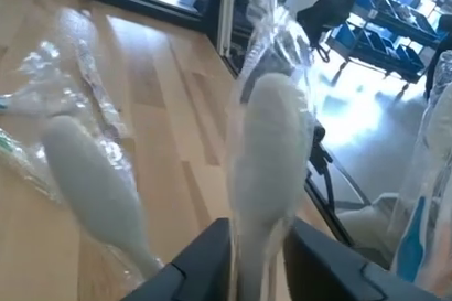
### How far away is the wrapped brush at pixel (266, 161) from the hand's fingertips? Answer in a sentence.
The wrapped brush at pixel (266, 161) sits 25 mm from the gripper's fingertips.

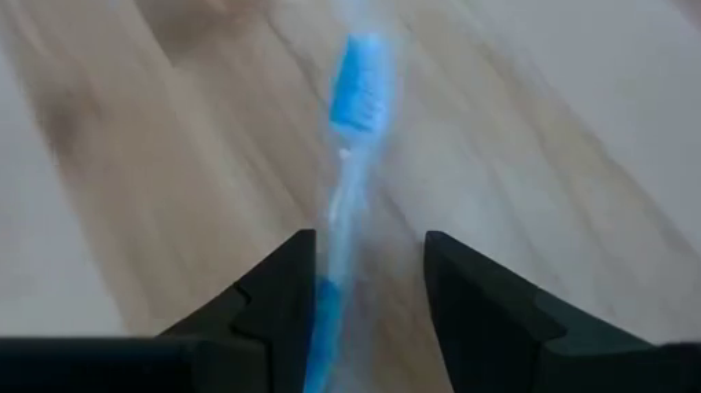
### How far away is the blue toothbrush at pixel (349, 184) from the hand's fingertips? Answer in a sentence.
The blue toothbrush at pixel (349, 184) sits 19 mm from the gripper's fingertips.

